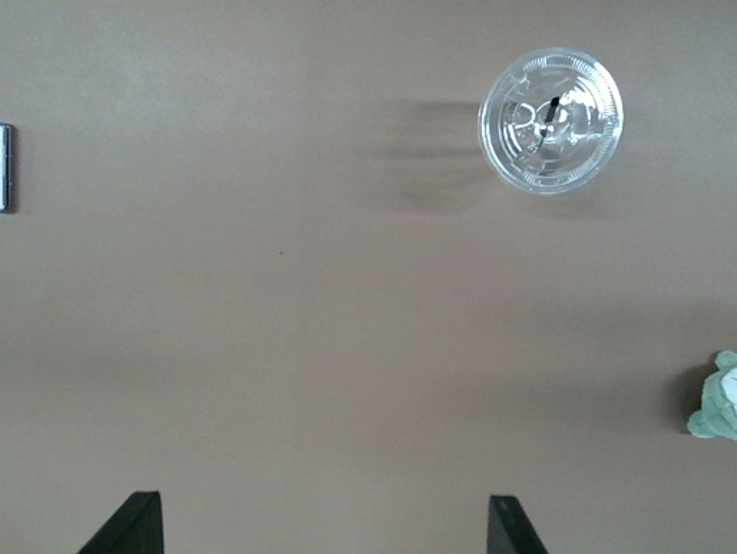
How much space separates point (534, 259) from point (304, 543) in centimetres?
41.1

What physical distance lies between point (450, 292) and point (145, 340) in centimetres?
32.6

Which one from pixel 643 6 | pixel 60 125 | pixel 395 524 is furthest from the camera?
pixel 395 524

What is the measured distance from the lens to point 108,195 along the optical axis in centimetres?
55.9

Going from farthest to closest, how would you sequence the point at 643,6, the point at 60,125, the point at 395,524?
the point at 395,524 > the point at 60,125 > the point at 643,6

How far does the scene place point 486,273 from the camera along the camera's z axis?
0.560 meters

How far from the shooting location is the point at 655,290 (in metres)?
0.556

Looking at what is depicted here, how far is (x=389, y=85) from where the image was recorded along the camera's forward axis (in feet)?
1.735

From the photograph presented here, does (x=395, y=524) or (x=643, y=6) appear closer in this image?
(x=643, y=6)

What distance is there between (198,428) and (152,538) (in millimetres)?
490

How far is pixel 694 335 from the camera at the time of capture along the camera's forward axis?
564 mm

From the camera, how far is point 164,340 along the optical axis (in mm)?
585

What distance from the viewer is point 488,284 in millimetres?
562

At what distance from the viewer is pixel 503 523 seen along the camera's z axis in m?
0.128

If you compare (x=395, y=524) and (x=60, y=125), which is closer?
(x=60, y=125)

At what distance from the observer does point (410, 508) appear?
613 millimetres

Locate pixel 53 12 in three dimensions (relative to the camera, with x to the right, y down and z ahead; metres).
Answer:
(-0.294, -0.247, 0.528)

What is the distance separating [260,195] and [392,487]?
34.6cm

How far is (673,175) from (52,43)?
60.5cm

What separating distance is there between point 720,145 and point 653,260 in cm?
12.1

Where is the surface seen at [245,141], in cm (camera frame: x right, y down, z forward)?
(-11.8, -13.1, 54.3)

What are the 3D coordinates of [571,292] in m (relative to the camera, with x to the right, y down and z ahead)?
(0.205, 0.016, 0.560)

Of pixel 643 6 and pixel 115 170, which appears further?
pixel 115 170
